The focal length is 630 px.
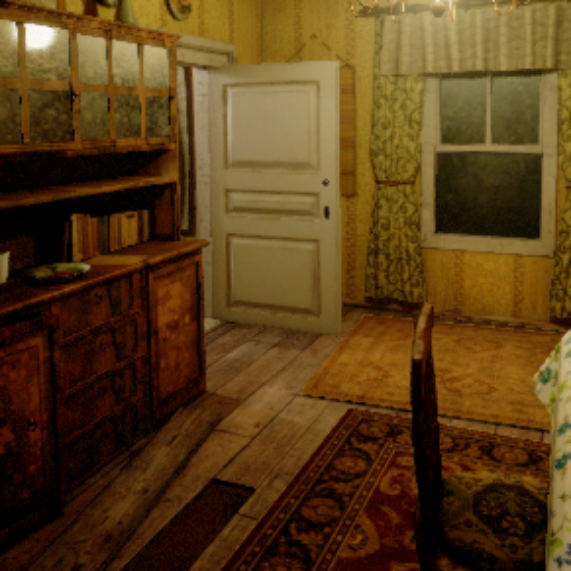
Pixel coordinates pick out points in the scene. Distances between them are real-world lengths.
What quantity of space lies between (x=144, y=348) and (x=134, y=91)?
4.54ft

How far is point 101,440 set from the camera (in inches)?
129

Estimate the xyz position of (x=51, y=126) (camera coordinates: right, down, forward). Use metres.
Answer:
(-1.05, -0.73, 2.78)

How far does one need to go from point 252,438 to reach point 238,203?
6.88 ft

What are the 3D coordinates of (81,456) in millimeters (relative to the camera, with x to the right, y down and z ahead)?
(-957, 768, 3172)

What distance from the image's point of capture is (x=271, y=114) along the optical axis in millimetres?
4715

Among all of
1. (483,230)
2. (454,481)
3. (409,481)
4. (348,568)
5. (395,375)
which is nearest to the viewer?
(454,481)

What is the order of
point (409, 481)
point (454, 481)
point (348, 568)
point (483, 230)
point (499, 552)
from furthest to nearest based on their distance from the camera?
1. point (483, 230)
2. point (409, 481)
3. point (348, 568)
4. point (454, 481)
5. point (499, 552)

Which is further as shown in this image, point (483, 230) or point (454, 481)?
point (483, 230)

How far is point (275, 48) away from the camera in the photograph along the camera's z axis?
546 cm

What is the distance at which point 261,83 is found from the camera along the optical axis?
185 inches

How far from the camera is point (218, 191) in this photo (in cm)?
508

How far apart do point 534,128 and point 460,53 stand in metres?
0.85

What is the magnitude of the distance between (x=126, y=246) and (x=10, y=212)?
0.73 m

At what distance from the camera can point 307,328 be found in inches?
199

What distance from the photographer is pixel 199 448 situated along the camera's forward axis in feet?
11.4

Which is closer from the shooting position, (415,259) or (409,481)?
(409,481)

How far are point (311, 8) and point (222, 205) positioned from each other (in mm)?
1927

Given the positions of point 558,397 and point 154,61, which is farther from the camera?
point 154,61

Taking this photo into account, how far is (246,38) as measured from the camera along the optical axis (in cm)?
523

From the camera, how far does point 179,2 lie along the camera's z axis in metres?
4.30

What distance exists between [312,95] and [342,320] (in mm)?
1928

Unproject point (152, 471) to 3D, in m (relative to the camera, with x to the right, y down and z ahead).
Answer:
(-0.62, 0.84, 3.18)
